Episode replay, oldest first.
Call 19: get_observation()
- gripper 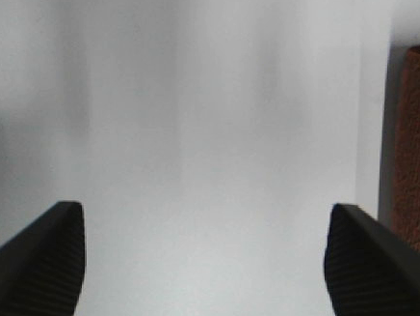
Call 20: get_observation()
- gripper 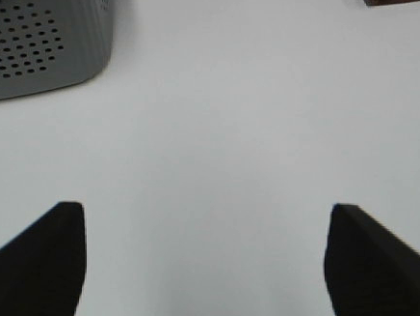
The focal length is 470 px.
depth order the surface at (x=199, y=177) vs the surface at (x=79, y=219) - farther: The surface at (x=199, y=177)
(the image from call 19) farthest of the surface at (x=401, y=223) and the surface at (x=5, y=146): The surface at (x=401, y=223)
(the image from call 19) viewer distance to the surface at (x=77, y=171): 0.17 metres
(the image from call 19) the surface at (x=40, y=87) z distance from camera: 0.16 metres
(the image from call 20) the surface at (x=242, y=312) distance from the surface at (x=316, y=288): 0.06 metres
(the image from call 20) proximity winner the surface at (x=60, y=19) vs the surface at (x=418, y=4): The surface at (x=60, y=19)
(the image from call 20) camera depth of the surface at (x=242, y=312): 0.35 metres
